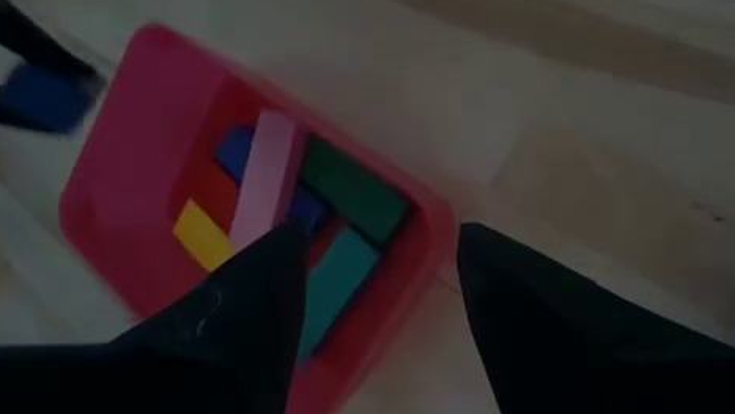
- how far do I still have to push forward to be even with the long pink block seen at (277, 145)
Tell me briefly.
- Close to 15.8 cm.
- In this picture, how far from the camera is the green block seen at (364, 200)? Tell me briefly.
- Approximately 25.6 cm.
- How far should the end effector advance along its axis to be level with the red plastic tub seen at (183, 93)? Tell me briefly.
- Still 21.7 cm.
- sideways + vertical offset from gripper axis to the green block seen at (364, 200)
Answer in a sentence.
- The sideways and vertical offset from the gripper's axis to the green block seen at (364, 200) is 0.1 cm to the right and 5.7 cm down.
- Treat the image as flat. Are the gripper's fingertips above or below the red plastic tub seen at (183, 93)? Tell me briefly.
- In the image, the gripper's fingertips are below the red plastic tub seen at (183, 93).
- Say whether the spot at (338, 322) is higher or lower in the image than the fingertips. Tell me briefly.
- In the image, the spot at (338, 322) appears lower than the fingertips.
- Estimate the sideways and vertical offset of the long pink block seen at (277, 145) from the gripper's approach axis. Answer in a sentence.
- The gripper should go 4.4 cm to the left and 3.6 cm down.
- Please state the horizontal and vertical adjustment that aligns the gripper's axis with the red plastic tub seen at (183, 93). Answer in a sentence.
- To center the red plastic tub seen at (183, 93) on the tool axis, the gripper moves 11.0 cm to the left and 2.3 cm down.
